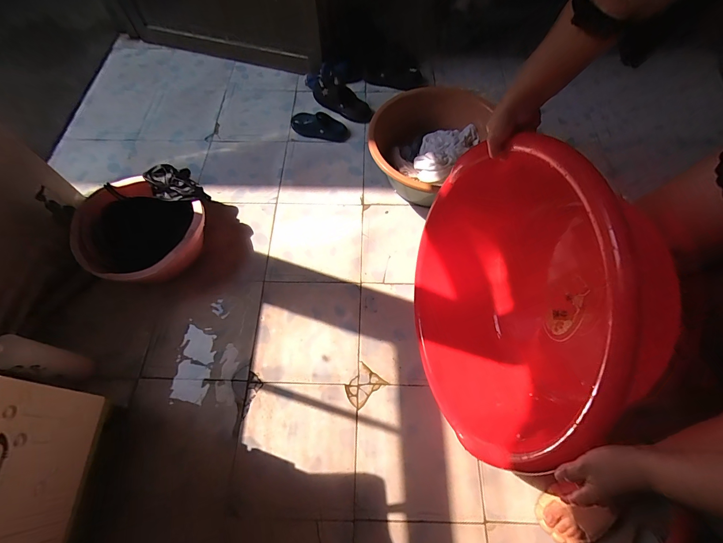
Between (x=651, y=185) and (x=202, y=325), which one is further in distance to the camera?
(x=651, y=185)

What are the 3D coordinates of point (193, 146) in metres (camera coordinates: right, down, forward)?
(-0.677, -0.503, 1.353)

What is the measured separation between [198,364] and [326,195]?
0.690 m

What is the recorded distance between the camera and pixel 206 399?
904 millimetres

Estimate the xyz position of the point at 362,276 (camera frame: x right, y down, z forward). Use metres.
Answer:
(0.003, 0.016, 1.066)

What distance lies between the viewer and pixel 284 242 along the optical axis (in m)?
1.110

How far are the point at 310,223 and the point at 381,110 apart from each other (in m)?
0.464

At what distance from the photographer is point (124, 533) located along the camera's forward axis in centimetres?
69.5

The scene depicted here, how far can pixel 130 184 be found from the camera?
1037mm

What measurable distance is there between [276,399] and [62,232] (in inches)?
32.77

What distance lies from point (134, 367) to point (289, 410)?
0.466m

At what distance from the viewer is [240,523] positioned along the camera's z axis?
2.501ft

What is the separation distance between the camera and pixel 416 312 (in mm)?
938

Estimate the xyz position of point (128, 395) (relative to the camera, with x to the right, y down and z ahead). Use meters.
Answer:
(-0.619, 0.330, 0.892)

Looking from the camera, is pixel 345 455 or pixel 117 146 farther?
pixel 117 146

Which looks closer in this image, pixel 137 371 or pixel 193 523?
pixel 193 523

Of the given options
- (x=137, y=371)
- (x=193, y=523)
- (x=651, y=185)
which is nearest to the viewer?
(x=193, y=523)

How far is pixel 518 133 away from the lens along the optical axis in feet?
1.821

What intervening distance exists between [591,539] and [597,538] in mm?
15

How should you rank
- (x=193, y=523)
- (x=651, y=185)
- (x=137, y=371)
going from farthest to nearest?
(x=651, y=185), (x=137, y=371), (x=193, y=523)

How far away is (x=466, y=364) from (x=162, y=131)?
1.433m

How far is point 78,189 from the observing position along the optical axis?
1180 millimetres

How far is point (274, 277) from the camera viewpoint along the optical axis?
1.062m
